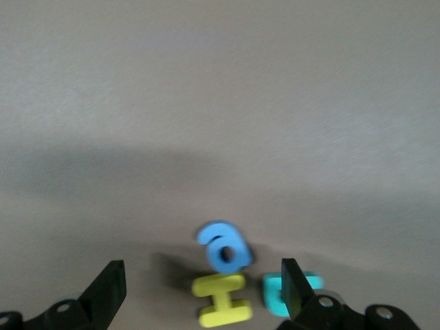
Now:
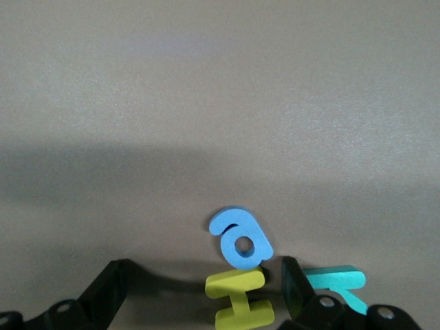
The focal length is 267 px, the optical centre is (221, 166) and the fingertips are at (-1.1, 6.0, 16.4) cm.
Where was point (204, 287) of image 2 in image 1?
[192, 287]
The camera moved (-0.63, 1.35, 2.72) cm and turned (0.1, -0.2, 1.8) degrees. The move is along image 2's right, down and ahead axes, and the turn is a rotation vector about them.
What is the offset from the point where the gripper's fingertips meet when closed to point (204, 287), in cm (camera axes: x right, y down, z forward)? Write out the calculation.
Match in image 1: (192, 287)
Lens distortion: small
With the camera's turn undone = (192, 287) rotated by (-0.1, 0.2, -1.8) degrees = (197, 288)
Shift in x = 197 - 204 = -7 px, too small to triangulate
Estimated depth ≈ 14.8 cm
Right of the camera = (x - centre x) · depth / focal length = (204 - 221) · 14.8 / 267 = -0.9 cm
Down from the camera = (y - centre y) · depth / focal length = (287 - 166) · 14.8 / 267 = 6.7 cm
Offset = (right, down, depth) - fingertips = (-0.9, 6.7, 14.8) - (-1.1, 6.0, 16.4) = (0.2, 0.7, -1.6) cm
Would closing now pinch that exact spot? yes
